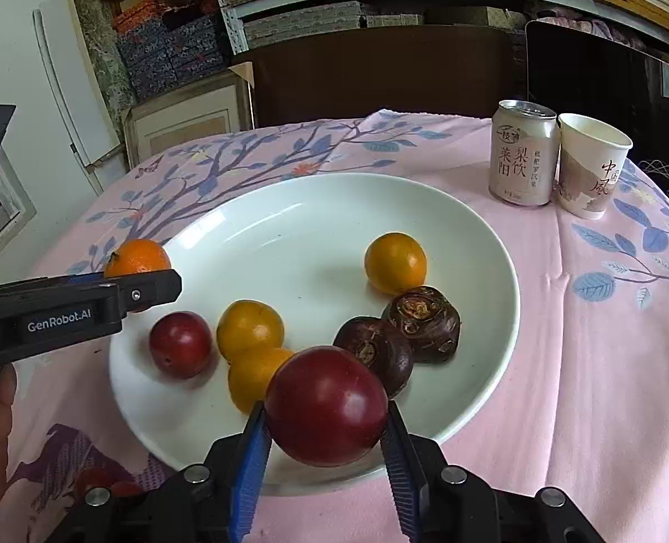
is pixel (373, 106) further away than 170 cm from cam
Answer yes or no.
No
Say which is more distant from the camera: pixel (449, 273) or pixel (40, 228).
Pixel (40, 228)
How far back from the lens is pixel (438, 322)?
16.5 cm
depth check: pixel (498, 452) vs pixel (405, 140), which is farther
Pixel (405, 140)
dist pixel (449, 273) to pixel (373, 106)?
94.6 cm
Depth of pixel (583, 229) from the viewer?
24.2 cm
